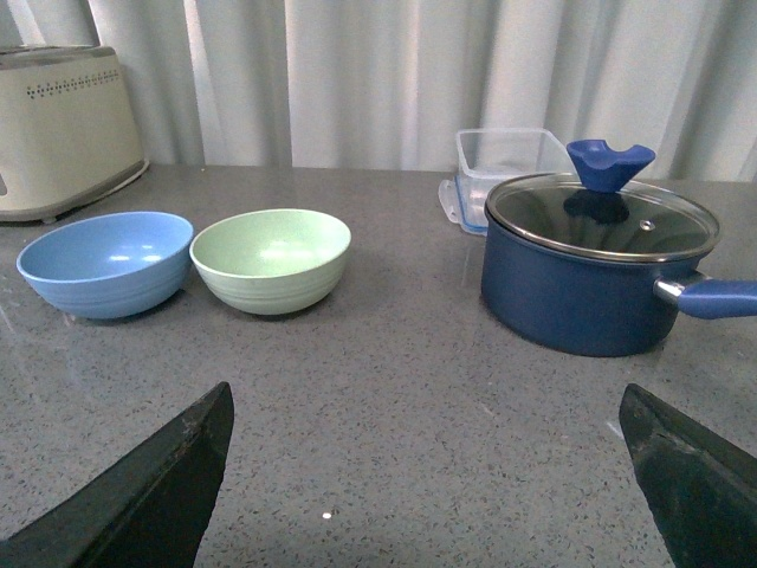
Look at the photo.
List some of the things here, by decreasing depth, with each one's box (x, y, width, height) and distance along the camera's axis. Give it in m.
1. clear plastic container: [439, 128, 136, 106]; 0.725 m
2. white curtain: [0, 0, 757, 181]; 0.719 m
3. beige toaster: [0, 46, 147, 175]; 0.576 m
4. light green bowl: [189, 209, 162, 106]; 0.455 m
5. blue bowl: [17, 212, 177, 108]; 0.440 m
6. dark blue pot: [481, 209, 222, 147]; 0.336 m

